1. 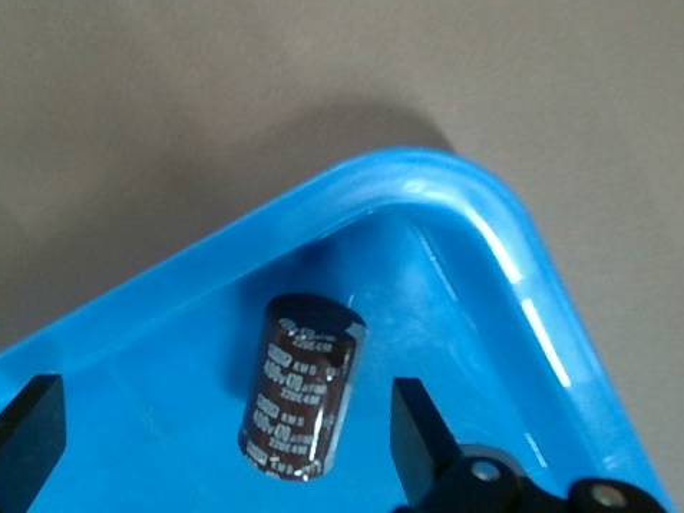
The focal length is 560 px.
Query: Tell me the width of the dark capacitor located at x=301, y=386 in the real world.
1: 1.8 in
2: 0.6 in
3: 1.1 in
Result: 3
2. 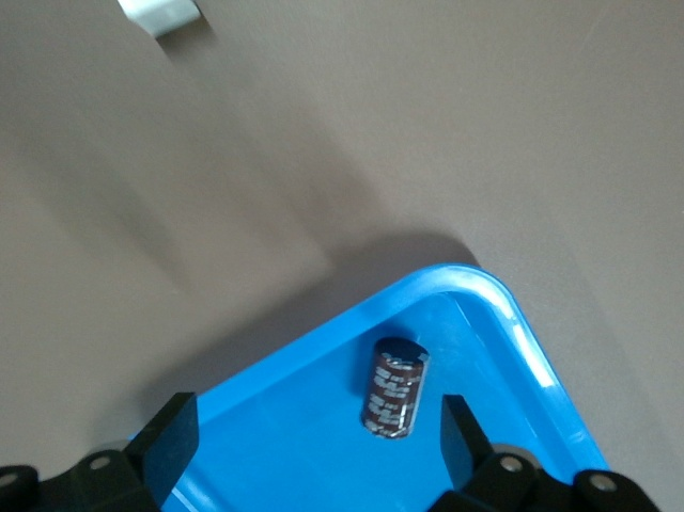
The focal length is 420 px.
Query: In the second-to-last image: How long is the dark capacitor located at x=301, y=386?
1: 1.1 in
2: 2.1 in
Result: 2
